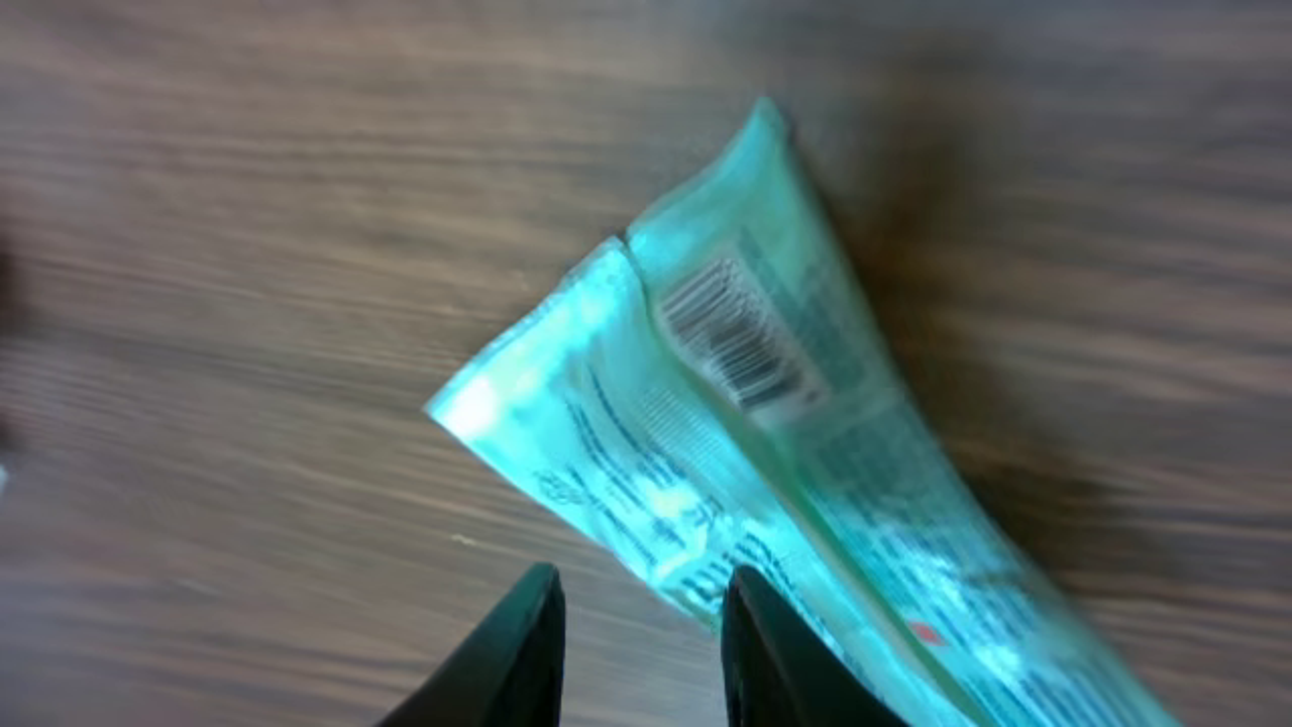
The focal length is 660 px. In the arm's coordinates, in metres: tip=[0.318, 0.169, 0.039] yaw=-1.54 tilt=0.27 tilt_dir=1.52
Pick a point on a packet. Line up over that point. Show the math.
Packet: pixel (689, 406)
Going straight down, the gripper lands at: (695, 452)
Error right in the image ≈ -0.002 m
Error up in the image ≈ 0.010 m
Image right, in the arm's axes = (cos(yaw), sin(yaw)) = (cos(-1.54), sin(-1.54)) = (0.031, -1.000)
Image up, in the arm's axes = (-sin(yaw), cos(yaw)) = (1.000, 0.031)
Move = error right * image right + error up * image up = -0.002 * (0.031, -1.000) + 0.010 * (1.000, 0.031) = (0.010, 0.002) m
New position = tip + move = (0.318, 0.169) + (0.010, 0.002) = (0.328, 0.171) m
Length of the move = sqrt(0.010^2 + 0.002^2) = 0.010 m
Lined up before moving (within 0.02 m)? 0.010 < 0.02, so yes
